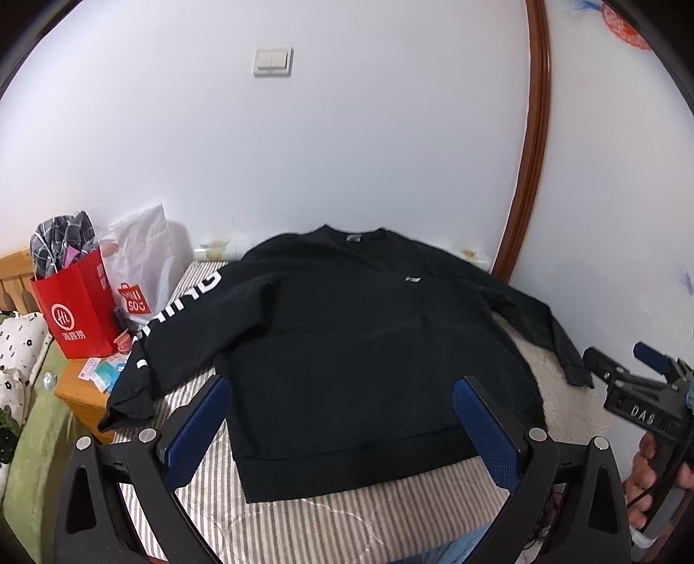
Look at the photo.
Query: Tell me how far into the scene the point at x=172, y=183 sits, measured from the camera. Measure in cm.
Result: 54.2
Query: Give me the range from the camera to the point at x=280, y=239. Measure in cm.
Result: 63.0
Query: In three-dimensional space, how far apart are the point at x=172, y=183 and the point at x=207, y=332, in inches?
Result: 17.6
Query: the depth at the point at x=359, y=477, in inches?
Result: 10.0
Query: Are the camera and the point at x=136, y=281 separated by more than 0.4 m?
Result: yes
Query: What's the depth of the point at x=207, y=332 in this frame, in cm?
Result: 39.7
